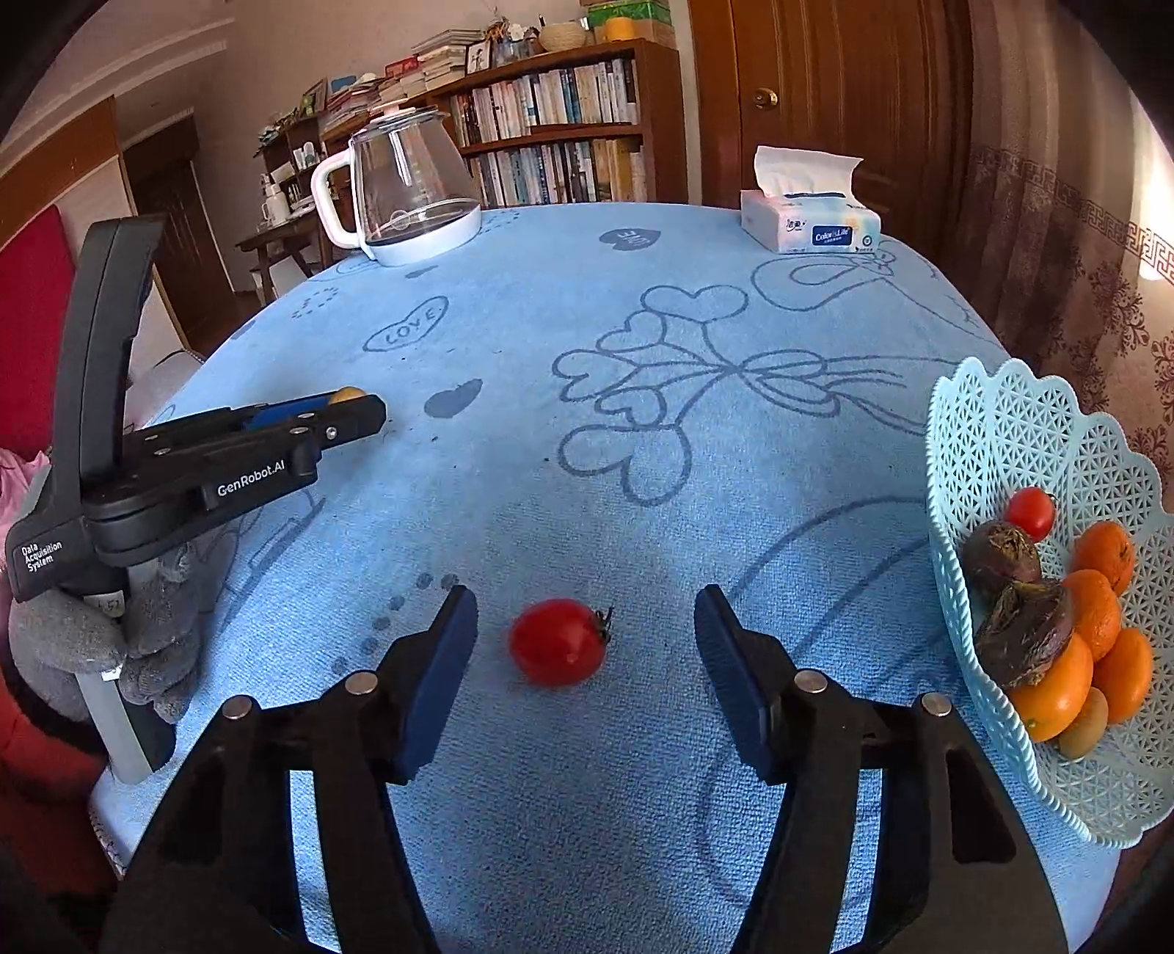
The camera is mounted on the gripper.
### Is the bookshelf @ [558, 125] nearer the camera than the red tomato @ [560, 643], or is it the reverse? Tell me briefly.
the red tomato

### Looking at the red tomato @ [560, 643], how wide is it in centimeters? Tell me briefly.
Somewhere near 3.0 cm.

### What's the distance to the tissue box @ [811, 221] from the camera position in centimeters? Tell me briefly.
Around 32.8 cm.

